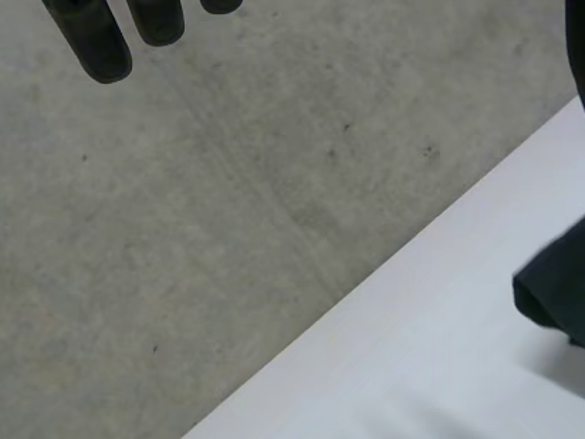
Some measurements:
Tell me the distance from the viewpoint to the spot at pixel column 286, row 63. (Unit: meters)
Seen from the camera, the spot at pixel column 286, row 63 lies at a depth of 0.681 m.
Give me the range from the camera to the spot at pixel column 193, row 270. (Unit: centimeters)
The spot at pixel column 193, row 270 is at a depth of 65.9 cm.
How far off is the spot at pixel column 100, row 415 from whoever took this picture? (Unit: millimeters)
In this image, the depth of the spot at pixel column 100, row 415 is roughly 637 mm.
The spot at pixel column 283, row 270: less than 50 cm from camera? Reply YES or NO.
NO
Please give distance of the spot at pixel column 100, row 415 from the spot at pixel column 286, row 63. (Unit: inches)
The spot at pixel column 100, row 415 and the spot at pixel column 286, row 63 are 18.1 in apart.
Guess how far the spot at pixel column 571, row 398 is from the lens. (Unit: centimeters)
In camera coordinates, the spot at pixel column 571, row 398 has a depth of 30.0 cm.
